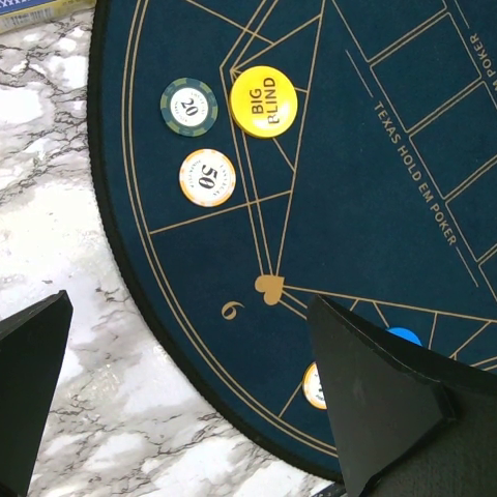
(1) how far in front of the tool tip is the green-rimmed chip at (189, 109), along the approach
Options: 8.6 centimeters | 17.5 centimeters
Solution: 17.5 centimeters
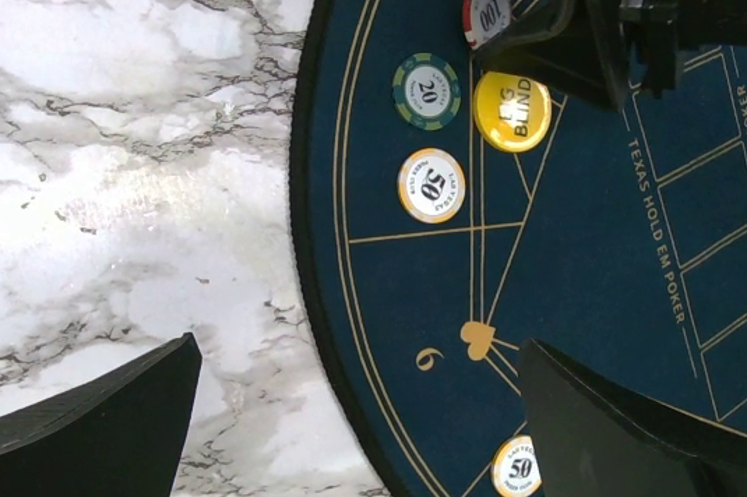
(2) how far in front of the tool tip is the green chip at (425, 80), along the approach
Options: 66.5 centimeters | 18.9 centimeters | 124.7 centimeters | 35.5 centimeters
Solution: 18.9 centimeters
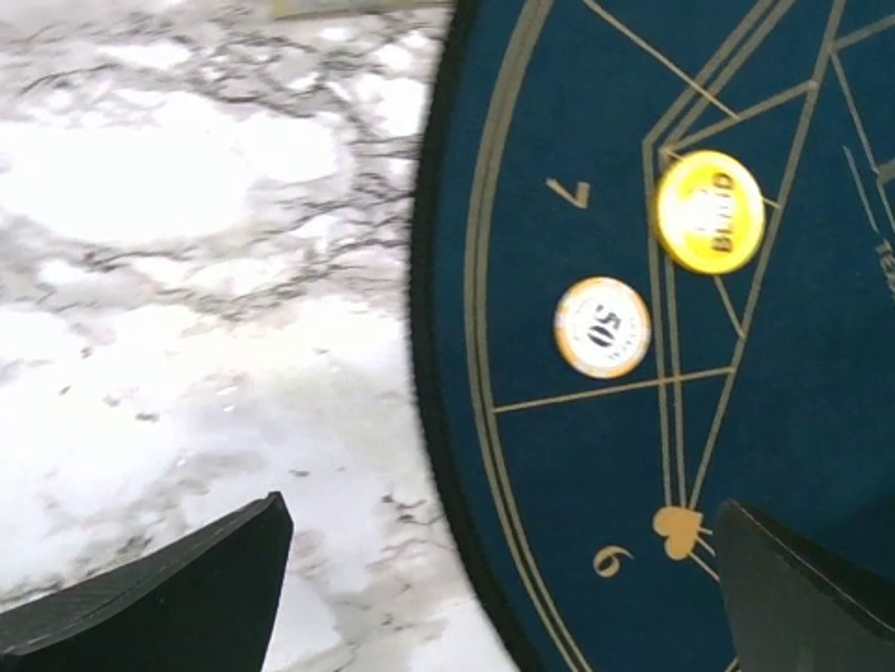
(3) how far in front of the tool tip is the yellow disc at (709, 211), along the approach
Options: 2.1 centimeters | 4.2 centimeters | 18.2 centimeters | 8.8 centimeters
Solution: 18.2 centimeters
